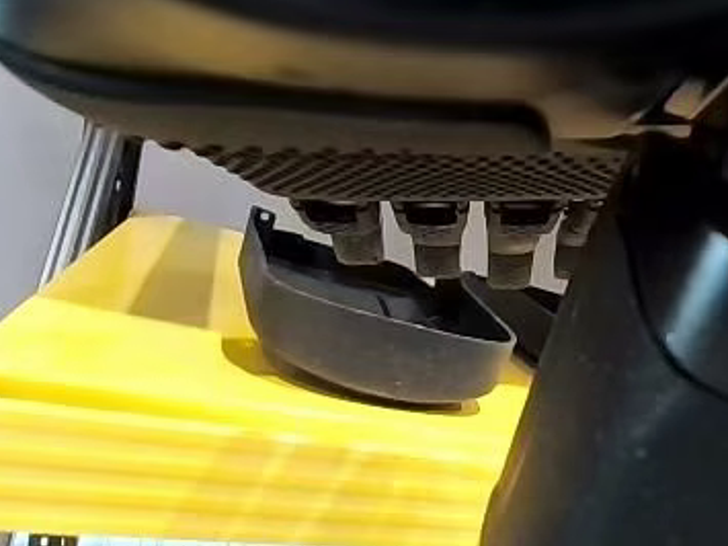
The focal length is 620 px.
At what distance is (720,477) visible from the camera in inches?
2.53

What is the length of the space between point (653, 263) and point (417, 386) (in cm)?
18.6

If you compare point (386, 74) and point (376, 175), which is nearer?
point (386, 74)

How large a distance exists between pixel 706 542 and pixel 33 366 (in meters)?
0.228

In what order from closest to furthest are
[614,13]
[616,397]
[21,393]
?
[614,13] < [616,397] < [21,393]

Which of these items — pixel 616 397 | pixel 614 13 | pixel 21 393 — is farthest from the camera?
pixel 21 393

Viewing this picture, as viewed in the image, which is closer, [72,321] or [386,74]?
[386,74]

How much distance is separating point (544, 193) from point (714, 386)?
0.125 ft

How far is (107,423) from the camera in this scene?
230 millimetres

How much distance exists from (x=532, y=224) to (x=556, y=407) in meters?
0.045

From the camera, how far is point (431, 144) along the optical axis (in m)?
0.071

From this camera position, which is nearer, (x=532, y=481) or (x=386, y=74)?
(x=386, y=74)

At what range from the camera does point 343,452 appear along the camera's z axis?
0.776 ft

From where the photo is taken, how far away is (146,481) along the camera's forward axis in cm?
23.6

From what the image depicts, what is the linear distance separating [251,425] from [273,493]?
0.096 feet

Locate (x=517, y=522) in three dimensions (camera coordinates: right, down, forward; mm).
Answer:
(22, 36, 86)

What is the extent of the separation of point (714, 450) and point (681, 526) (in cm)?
1.1

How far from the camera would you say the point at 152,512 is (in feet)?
0.781

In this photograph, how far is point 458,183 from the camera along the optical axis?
89 millimetres

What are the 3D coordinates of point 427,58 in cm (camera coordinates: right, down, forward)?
(0.6, -1.9, 5.6)

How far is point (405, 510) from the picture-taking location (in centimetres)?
24.9

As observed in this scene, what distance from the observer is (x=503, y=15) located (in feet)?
0.169

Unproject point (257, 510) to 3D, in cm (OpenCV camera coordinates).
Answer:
(-4.0, 9.0, 24.0)
